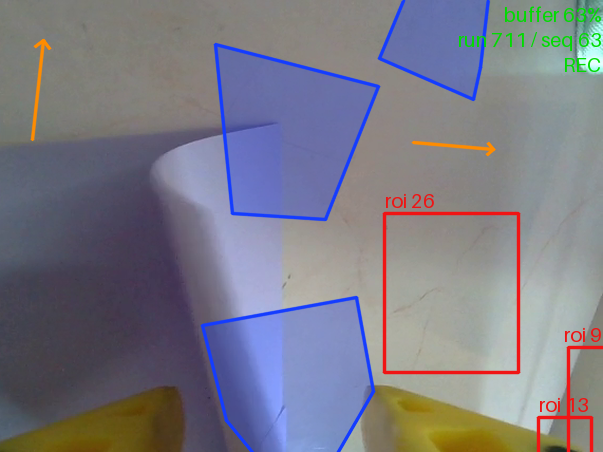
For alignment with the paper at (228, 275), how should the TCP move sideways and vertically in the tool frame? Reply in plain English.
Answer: 0.5 inches left and 0.6 inches up should do it.
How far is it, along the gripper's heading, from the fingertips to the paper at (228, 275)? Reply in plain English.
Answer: 1.4 inches or so.
